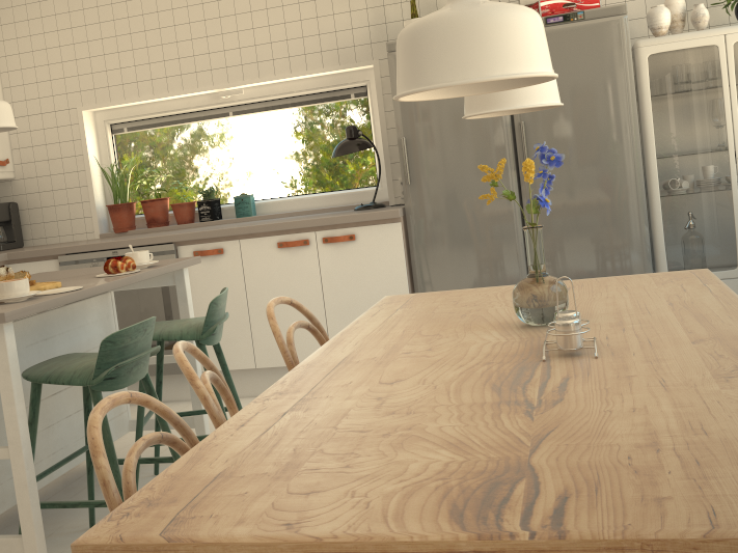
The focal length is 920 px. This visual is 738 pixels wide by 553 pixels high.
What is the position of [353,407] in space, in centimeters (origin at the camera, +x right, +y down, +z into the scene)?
(-3, 21, 147)

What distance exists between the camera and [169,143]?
18.4 ft

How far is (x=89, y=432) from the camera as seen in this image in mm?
1320

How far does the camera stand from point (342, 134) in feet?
17.6

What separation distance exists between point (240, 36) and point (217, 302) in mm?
2426

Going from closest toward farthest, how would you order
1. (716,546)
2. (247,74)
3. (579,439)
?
(716,546)
(579,439)
(247,74)

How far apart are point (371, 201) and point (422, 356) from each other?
3.60m

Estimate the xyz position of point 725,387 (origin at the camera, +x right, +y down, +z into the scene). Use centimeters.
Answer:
(51, 16, 136)

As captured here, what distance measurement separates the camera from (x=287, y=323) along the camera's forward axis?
483 centimetres

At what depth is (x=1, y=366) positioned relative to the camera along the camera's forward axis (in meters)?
2.59

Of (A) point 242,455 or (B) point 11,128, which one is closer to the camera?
(A) point 242,455

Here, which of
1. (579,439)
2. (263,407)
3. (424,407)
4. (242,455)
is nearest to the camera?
(579,439)

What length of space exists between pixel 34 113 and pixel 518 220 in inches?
121

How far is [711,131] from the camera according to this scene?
437 cm

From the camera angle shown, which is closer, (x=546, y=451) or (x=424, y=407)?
(x=546, y=451)

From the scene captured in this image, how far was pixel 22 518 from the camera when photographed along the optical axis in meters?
2.64

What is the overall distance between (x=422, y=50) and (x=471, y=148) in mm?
3362

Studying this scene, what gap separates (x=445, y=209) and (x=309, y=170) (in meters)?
1.16

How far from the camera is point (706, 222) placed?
174 inches

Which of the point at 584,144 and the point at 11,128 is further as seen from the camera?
the point at 584,144

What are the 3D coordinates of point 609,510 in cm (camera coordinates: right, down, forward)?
(24, 24, 95)

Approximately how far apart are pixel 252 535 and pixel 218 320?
244 cm

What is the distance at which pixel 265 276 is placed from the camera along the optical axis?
15.8 feet
